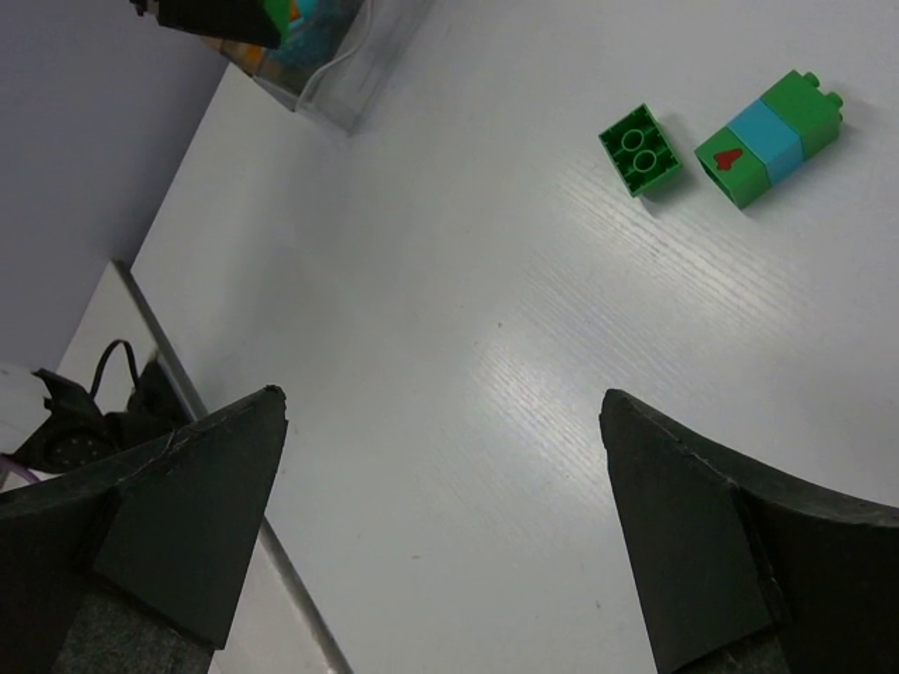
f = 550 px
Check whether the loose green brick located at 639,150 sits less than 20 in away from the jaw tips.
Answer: Yes.
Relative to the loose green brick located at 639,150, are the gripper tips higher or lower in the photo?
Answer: Lower.
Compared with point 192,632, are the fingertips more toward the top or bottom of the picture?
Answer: Top.
